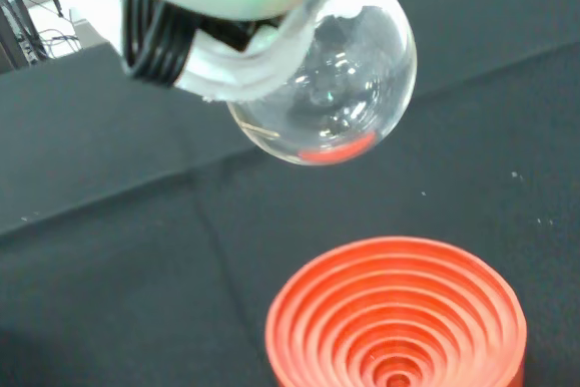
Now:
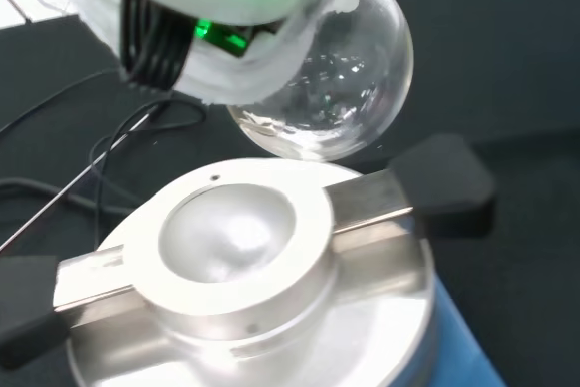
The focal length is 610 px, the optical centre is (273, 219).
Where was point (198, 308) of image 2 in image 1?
out of view
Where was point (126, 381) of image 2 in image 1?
out of view
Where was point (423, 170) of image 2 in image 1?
out of view
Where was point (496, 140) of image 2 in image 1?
[124, 194]
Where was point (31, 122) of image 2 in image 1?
out of view
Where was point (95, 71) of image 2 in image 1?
out of view
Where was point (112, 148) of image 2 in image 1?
out of view
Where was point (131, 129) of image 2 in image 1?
out of view
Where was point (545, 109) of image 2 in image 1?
[172, 161]
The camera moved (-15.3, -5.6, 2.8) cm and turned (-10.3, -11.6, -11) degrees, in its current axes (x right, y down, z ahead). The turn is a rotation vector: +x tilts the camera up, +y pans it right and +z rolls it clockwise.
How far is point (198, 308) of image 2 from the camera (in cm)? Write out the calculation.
In image 1: out of view, so can't triangulate
Estimated depth ≈ 20.0 cm
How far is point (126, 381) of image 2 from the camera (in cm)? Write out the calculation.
In image 1: out of view, so can't triangulate
Estimated depth ≈ 21.5 cm
